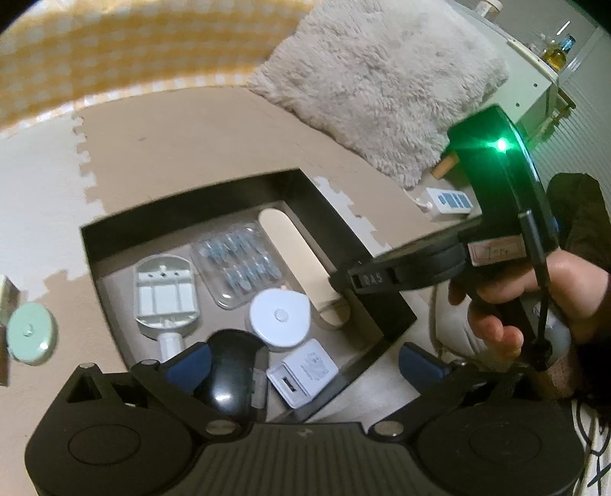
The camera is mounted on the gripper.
i need the depth for the black mouse
Write numbers in words.
=> Seventeen centimetres
Hey, which is nearer the camera, the spot at (246, 70) or the spot at (97, 234)?
=> The spot at (97, 234)
Find the depth of the spot at (253, 268). Write numbers in words.
=> Twenty-five centimetres
